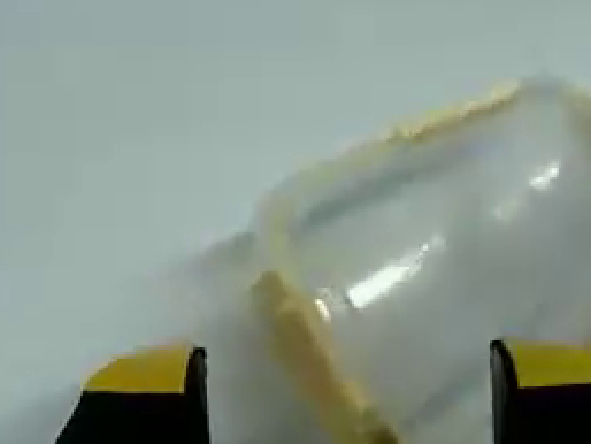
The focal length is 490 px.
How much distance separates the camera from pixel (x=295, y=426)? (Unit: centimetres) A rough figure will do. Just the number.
19
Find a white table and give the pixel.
(x=19, y=28)
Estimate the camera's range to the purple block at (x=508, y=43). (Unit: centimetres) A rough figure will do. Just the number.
no purple block in this image
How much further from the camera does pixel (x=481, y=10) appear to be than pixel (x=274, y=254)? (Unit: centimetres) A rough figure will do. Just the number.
17
